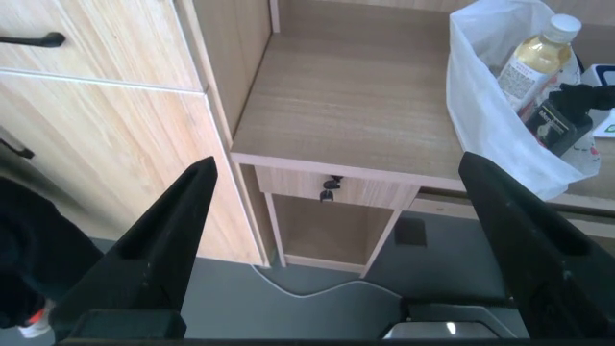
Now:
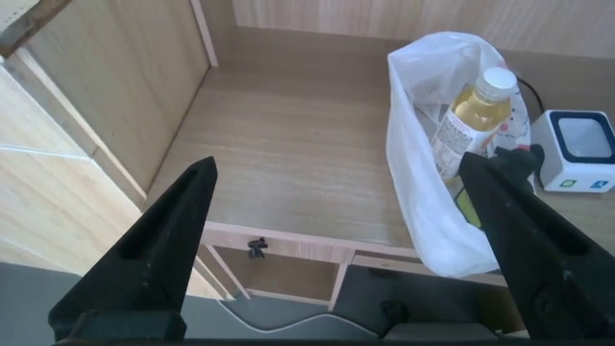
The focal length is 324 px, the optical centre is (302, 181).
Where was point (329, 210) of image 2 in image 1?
[399, 152]
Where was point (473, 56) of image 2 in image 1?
[524, 18]
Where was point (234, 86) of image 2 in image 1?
[297, 49]
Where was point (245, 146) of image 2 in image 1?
[315, 99]
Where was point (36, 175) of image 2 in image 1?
[142, 116]
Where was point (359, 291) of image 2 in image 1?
[389, 260]
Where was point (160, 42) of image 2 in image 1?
[247, 0]
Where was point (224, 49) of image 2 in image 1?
[283, 17]
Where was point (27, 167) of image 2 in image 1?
[137, 107]
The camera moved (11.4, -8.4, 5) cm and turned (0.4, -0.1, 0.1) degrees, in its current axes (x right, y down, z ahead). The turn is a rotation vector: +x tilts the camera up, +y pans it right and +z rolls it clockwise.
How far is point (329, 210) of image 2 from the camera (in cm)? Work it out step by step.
Match in image 1: (399, 152)
Lens distortion: small
With the camera's turn undone = (399, 152) rotated by (-0.4, 0.1, -0.1) degrees = (400, 154)
Shift in x = 400 − 329 = 71 px
Pixels from centre = 400 − 302 = 98 px
Depth = (focal length × move right − pixels from centre × move ahead) ÷ shift = (324 × 11.4 − 98 × 5) ÷ 71 = (3693.6 − 490) ÷ 71 = 3203.6 ÷ 71 = 45.1 cm
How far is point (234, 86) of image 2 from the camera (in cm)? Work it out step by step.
Match in image 1: (297, 49)
Lens distortion: small
With the camera's turn undone = (297, 49) rotated by (-0.4, 0.1, -0.1) degrees = (297, 52)
Shift in x = 297 − 234 = 63 px
Pixels from centre = 297 − 302 = -5 px
Depth = (focal length × move right − pixels from centre × move ahead) ÷ shift = (324 × 11.4 − (-5) × 5) ÷ 63 = (3693.6 − (-25)) ÷ 63 = 3718.6 ÷ 63 = 59.0 cm
